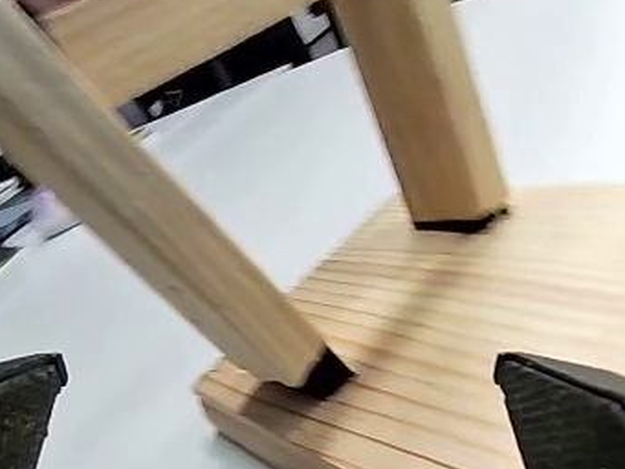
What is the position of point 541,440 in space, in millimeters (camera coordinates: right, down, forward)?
(34, 31, 83)

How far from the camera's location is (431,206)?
23.0 centimetres

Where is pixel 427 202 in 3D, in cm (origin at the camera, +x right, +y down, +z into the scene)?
(4.5, -1.2, 23.1)

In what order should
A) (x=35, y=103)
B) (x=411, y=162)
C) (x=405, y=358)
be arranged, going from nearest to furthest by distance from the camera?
(x=35, y=103), (x=405, y=358), (x=411, y=162)

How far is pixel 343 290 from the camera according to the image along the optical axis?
0.728 ft

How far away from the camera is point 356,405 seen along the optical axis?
0.16m

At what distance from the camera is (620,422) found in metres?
0.07

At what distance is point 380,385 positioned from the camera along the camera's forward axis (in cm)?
16.6

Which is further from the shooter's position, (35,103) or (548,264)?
(548,264)

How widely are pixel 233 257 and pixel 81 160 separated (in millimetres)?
45

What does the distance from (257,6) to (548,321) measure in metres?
0.12

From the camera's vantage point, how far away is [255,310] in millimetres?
150

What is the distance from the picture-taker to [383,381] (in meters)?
0.17

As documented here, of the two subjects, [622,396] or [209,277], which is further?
[209,277]

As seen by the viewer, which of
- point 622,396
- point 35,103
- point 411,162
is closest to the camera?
point 622,396

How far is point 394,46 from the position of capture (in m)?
0.21

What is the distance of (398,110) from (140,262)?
0.12m

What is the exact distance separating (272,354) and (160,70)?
0.08 m

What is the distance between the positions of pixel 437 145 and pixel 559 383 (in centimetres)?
15.0

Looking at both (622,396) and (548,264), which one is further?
(548,264)

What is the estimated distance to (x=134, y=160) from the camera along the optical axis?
0.426ft

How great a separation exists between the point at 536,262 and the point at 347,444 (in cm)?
8.7

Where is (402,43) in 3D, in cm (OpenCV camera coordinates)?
(2.9, -6.3, 20.6)
